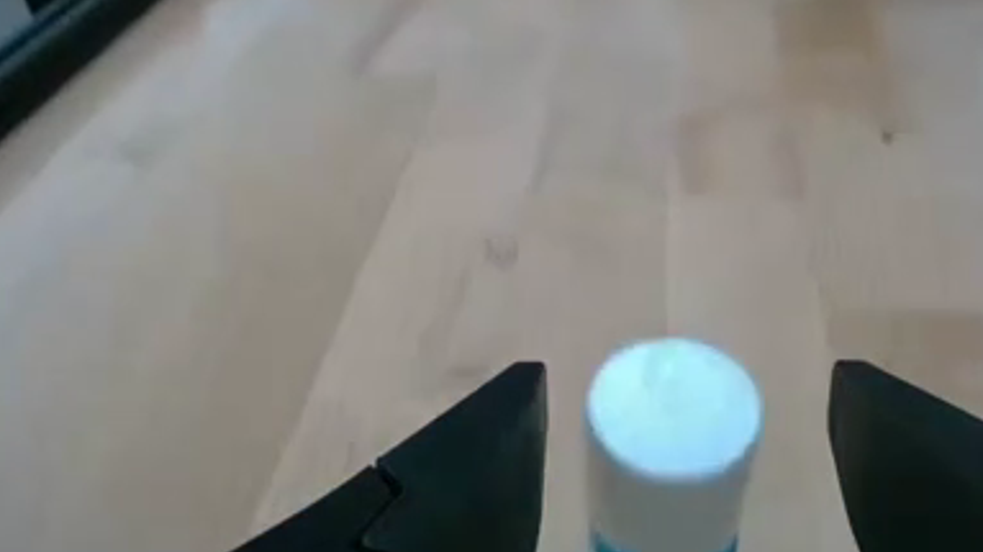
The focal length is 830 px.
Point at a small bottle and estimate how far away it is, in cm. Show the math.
Location: (671, 412)
Opposite edges: (591, 518), (737, 518)
Apparent size = 737 - 591 = 146 px
Actual size ≈ 1.9 cm
Distance from the camera = focal length * actual size / apparent size = 830 * 1.9 / 146 = 10.8 cm
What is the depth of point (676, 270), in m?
0.259
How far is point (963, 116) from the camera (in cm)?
32.5
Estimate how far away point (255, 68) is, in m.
0.360
